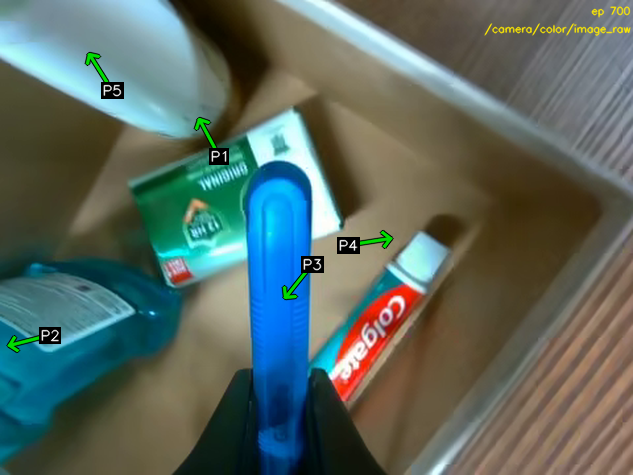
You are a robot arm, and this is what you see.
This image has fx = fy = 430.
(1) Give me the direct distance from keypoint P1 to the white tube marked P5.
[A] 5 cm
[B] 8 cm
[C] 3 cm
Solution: B
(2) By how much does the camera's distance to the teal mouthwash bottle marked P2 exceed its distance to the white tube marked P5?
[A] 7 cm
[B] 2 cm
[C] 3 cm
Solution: C
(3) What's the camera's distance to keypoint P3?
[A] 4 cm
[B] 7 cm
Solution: B
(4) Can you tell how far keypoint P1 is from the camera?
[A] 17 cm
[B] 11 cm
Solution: A
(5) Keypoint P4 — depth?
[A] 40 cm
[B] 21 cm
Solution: B
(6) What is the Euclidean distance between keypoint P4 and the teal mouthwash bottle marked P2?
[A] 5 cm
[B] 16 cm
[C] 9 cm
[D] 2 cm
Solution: B
